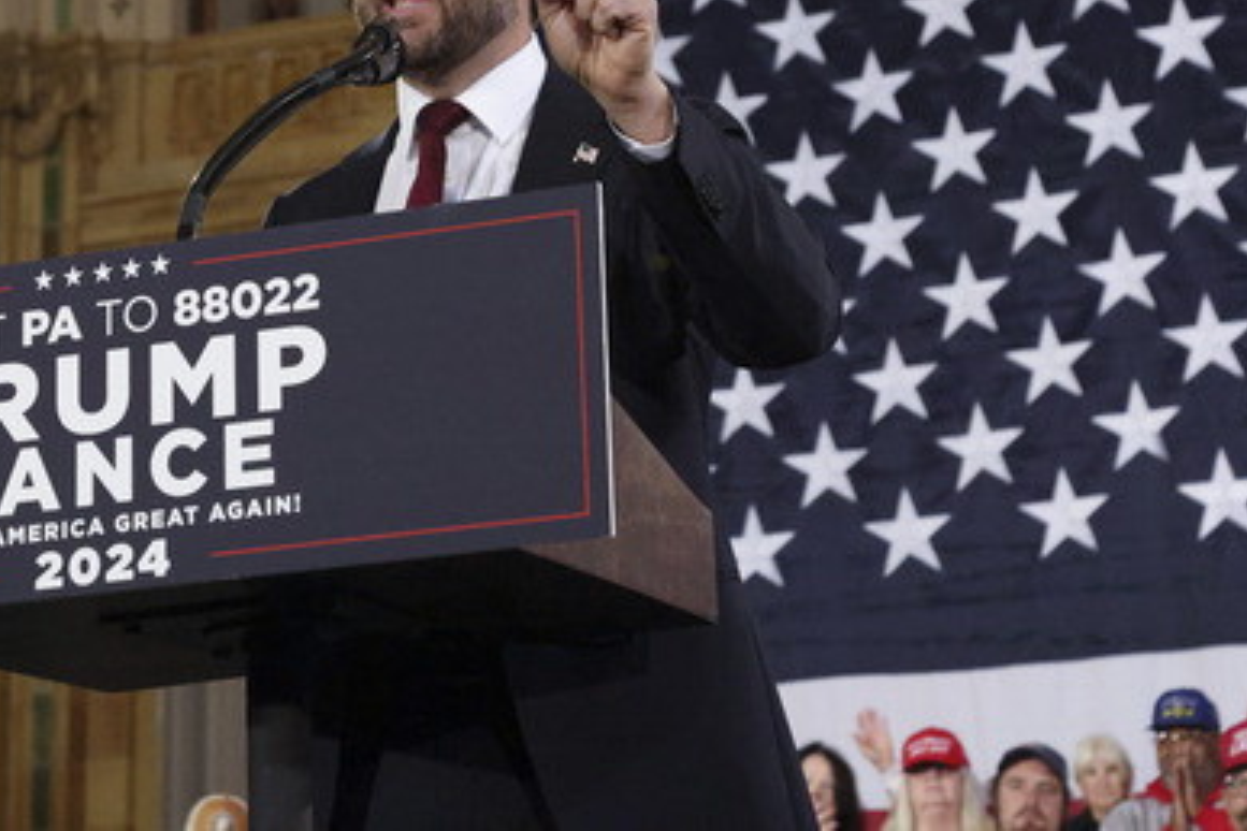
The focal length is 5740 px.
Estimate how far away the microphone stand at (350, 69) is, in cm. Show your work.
Opposite edges: (178, 216), (402, 40)
True span across the line of sight ≈ 20.8 cm
Span in the image = √((402 - 178)² + (216 - 40)²) = 285 px
Depth = focal length · true span / span in the image = 5740 · 20.8 / 285 = 418.9 cm
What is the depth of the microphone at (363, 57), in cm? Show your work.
Opposite edges: (393, 24), (329, 90)
True span across the line of sight ≈ 6.7 cm
Span in the image = √((393 - 329)² + (90 - 24)²) = 92 px
Depth = focal length · true span / span in the image = 5740 · 6.7 / 92 = 418.0 cm
